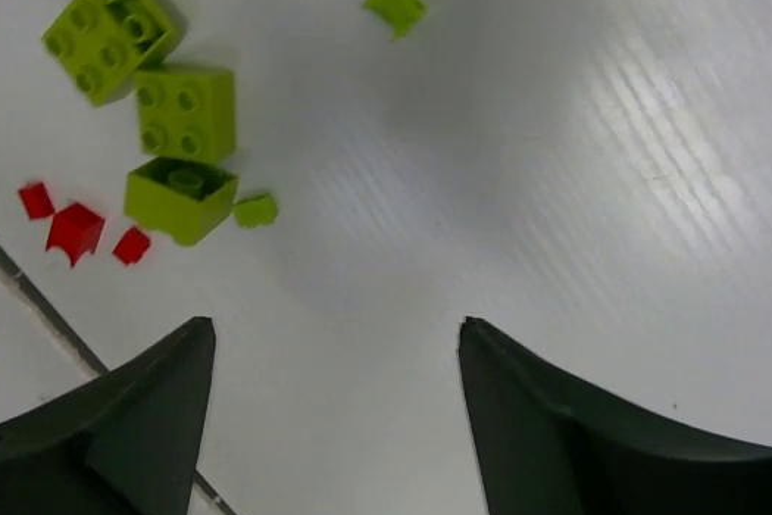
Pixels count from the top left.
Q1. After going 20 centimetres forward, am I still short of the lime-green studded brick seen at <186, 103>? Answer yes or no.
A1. No.

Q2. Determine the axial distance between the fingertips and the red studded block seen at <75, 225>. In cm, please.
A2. 9.5 centimetres.

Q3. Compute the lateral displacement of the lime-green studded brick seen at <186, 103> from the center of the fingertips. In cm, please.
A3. Left: 5.4 centimetres.

